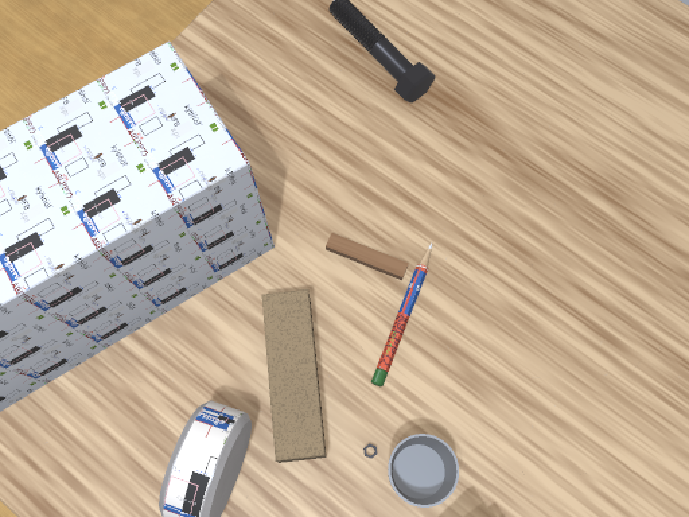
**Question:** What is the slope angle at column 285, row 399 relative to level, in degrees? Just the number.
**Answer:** 0

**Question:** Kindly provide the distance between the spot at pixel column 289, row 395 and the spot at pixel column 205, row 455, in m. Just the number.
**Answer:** 0.084

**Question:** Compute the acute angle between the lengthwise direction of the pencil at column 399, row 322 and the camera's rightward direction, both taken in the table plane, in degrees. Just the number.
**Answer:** 68

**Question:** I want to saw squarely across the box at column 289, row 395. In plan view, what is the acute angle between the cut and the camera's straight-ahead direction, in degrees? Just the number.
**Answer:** 84

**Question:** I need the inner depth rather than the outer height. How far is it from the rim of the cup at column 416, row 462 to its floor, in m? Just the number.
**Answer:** 0.036

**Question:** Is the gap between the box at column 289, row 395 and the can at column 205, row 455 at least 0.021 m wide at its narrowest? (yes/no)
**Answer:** No

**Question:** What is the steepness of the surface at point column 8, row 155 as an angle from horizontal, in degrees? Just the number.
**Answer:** 0

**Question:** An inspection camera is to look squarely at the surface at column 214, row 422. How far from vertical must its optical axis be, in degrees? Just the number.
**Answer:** 43

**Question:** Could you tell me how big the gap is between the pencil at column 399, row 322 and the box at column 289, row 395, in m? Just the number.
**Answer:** 0.040

